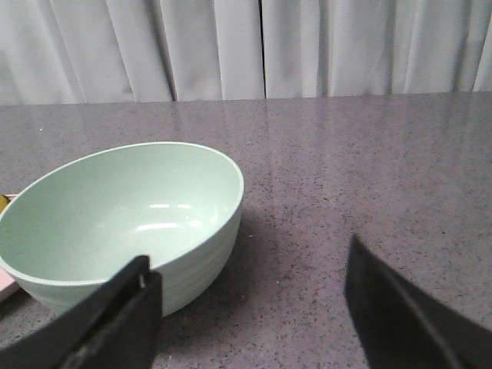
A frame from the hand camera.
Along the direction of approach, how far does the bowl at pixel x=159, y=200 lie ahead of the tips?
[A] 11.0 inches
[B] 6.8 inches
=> A
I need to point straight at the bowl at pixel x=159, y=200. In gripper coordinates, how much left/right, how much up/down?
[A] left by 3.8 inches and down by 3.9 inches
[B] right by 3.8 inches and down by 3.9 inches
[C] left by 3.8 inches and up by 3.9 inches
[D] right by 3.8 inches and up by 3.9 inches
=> A
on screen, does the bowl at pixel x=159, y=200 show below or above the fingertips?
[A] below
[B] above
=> B
